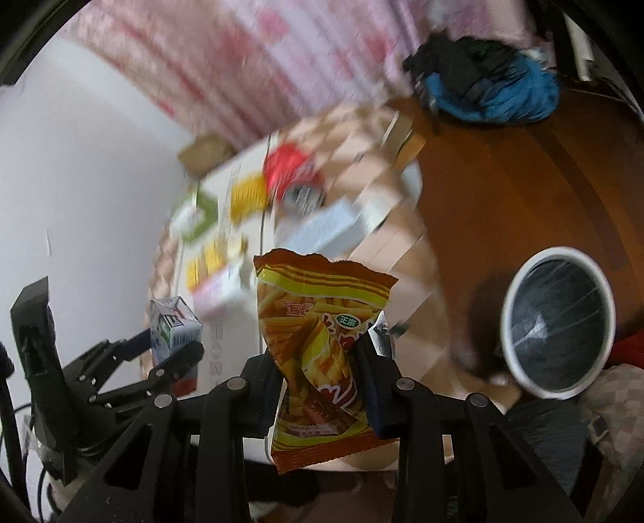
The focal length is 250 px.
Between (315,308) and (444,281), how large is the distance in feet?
2.059

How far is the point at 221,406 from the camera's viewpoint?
0.063 meters

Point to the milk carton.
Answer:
[174,326]

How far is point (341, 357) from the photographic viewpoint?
0.094 m

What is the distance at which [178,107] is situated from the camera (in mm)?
849

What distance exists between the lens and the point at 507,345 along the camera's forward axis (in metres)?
0.278

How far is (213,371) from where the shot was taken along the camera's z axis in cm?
30.6

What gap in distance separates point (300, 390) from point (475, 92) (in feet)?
3.130

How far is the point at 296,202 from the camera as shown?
30.8cm

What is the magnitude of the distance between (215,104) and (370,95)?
0.686m

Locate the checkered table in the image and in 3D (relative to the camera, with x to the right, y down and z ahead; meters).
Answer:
(382, 257), at (0.063, -0.016, 0.249)

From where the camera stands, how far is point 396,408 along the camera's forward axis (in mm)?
69

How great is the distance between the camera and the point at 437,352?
0.656 feet

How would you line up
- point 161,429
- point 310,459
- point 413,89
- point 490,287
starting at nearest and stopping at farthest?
1. point 161,429
2. point 310,459
3. point 490,287
4. point 413,89

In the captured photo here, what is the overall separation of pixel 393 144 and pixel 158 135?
1.204m

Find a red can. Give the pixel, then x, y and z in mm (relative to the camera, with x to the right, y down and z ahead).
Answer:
[290, 173], at (-38, -125, 293)

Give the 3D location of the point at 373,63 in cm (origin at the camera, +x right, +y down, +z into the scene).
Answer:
(23.6, -94.8, 80.0)

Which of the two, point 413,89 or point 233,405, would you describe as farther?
point 413,89

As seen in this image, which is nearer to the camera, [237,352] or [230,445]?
[230,445]

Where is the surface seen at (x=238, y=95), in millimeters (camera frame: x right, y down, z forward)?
(-323, -701, 750)

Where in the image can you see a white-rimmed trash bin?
(557, 322)

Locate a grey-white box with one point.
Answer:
(323,228)
